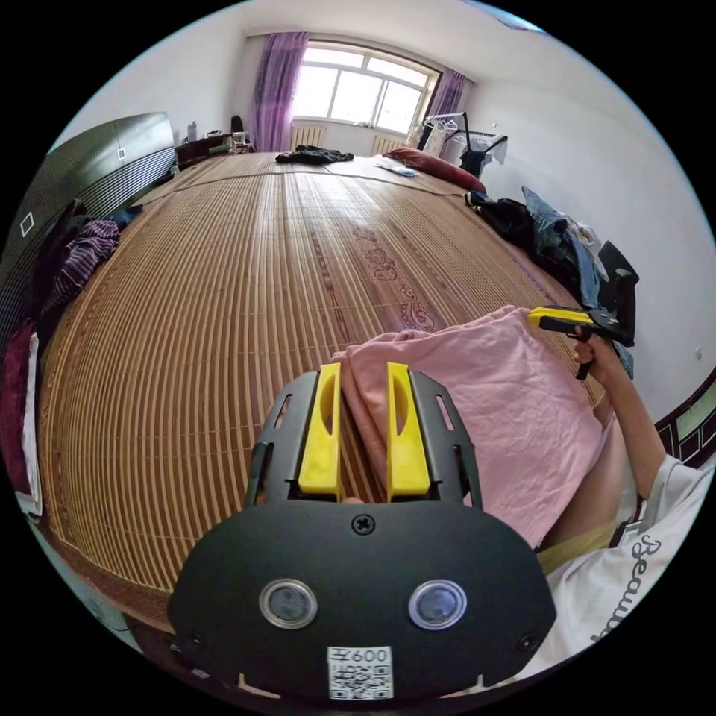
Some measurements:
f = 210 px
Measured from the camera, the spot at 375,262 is 435 millimeters away.
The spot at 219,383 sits 234 millimeters from the camera.
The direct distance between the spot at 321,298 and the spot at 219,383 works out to 210 millimeters.
